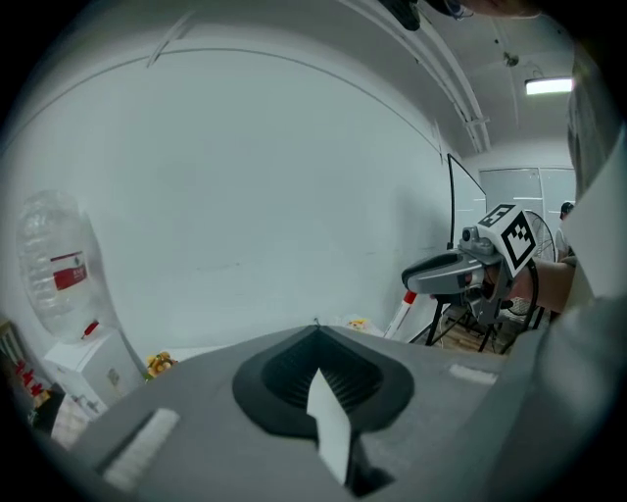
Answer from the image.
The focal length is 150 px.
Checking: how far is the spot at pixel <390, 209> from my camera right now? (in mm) About 828 millimeters
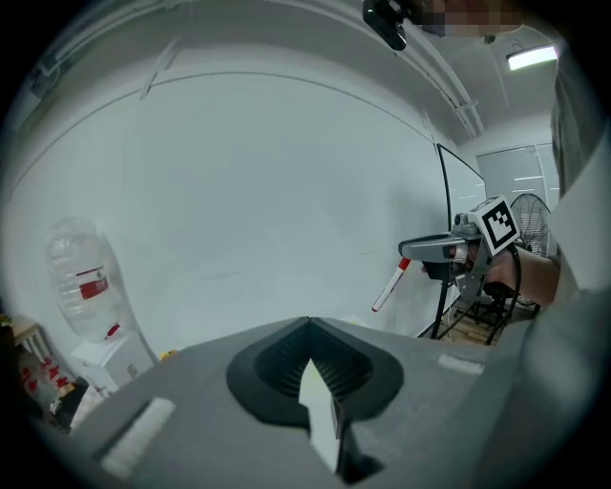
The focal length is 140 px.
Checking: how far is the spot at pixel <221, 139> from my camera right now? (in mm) About 482 millimeters
